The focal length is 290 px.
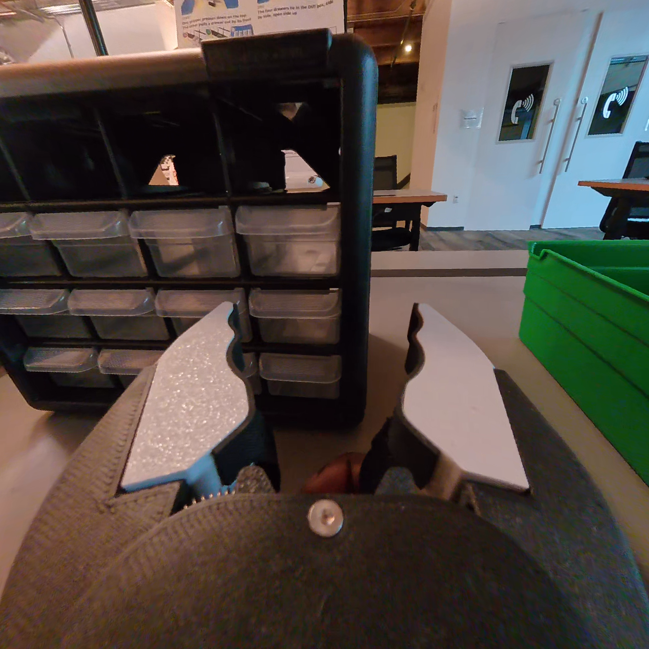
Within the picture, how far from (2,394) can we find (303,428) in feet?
0.92

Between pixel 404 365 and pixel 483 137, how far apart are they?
16.026 ft

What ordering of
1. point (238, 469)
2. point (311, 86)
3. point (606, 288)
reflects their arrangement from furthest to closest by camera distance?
1. point (606, 288)
2. point (311, 86)
3. point (238, 469)

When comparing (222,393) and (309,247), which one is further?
(309,247)

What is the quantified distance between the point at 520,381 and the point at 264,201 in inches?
10.02

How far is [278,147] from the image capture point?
0.23 meters

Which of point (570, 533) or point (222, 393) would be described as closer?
point (570, 533)

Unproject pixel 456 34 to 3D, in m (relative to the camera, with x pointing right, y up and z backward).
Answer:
(1.608, 3.523, -3.429)

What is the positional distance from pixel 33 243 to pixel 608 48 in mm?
5697

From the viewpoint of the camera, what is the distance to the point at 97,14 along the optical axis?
3667mm

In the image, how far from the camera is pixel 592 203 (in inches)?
159.64

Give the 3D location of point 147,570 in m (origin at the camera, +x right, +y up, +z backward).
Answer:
(-0.027, -0.038, -0.044)

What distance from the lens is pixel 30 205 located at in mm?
162

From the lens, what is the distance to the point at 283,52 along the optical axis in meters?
0.11

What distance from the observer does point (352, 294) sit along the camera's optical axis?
0.514 feet

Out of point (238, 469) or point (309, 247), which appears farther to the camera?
point (309, 247)

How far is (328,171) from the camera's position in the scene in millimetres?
266

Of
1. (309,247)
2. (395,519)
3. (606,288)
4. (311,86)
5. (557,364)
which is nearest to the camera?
(395,519)

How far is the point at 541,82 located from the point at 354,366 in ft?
17.24

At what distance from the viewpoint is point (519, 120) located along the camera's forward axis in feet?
12.19

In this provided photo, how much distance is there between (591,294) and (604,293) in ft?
0.04

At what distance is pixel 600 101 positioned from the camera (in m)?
3.54

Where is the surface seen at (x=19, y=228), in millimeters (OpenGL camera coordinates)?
(-173, 54, -162)
